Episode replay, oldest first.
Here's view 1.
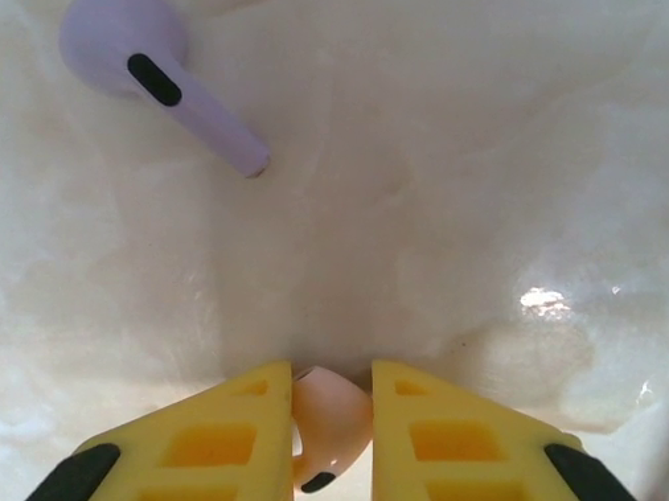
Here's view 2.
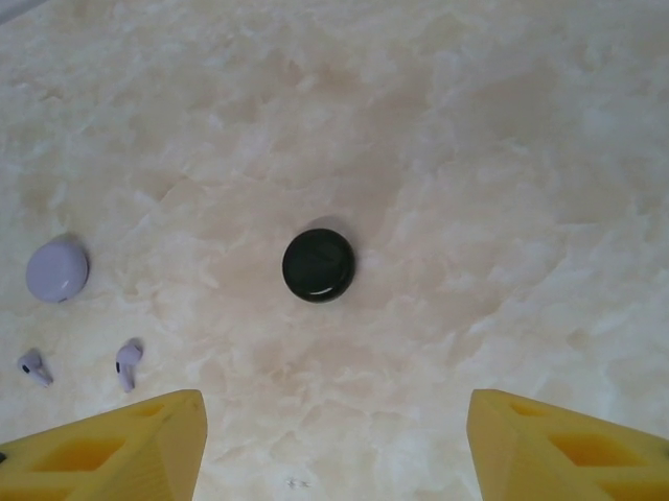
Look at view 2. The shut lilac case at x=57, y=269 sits 31.1 centimetres from the gripper's fingertips.
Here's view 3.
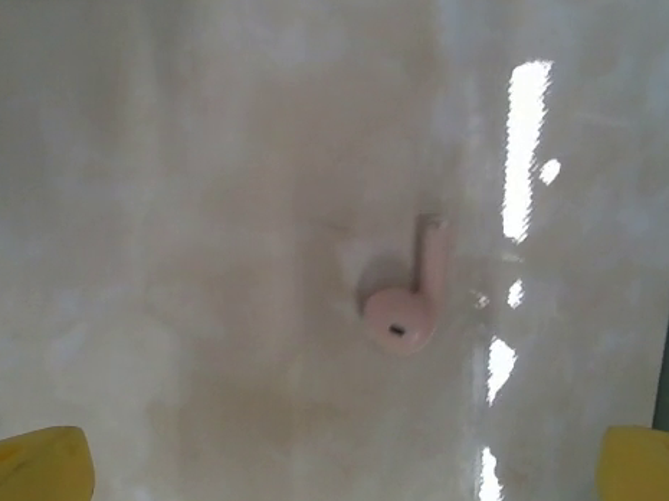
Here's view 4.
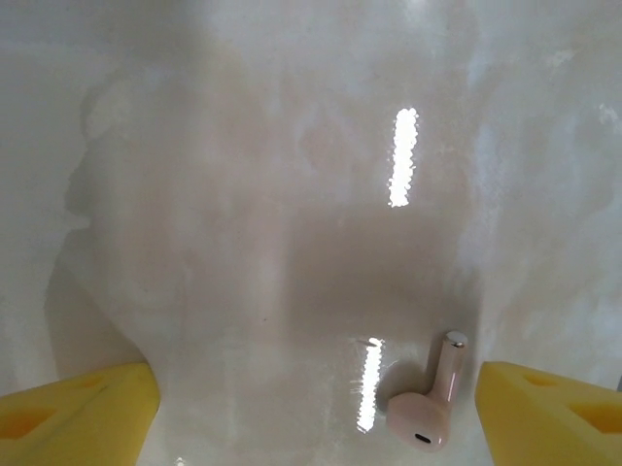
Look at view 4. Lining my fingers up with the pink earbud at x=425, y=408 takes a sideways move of 2.9 centimetres to the right.
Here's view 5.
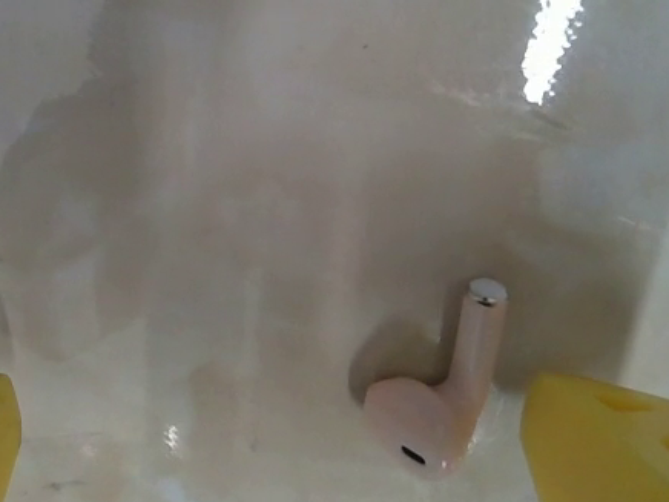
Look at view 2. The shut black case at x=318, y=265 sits 17.5 centimetres from the gripper's fingertips.
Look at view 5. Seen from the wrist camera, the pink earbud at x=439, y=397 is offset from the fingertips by 2.7 centimetres to the right.
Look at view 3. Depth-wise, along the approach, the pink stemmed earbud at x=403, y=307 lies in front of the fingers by 4.3 centimetres.
